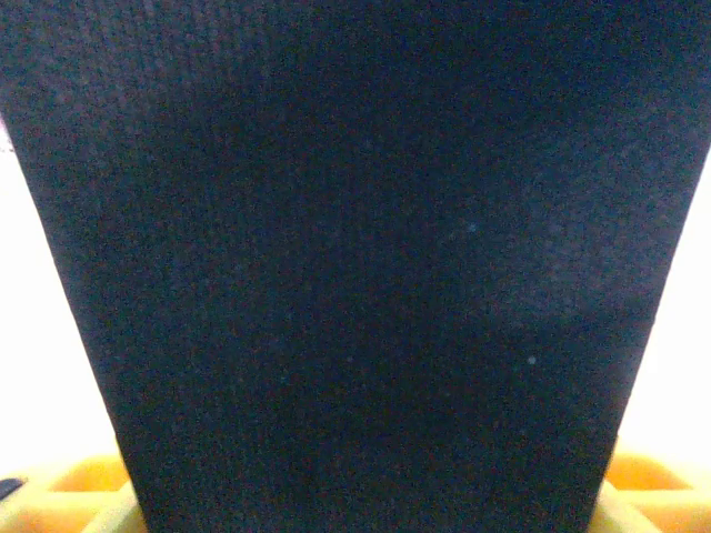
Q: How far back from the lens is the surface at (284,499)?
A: The depth is 6.3 centimeters.
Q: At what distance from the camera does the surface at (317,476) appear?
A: Looks like 6.3 centimeters.
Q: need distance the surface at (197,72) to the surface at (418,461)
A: ~5.7 centimeters
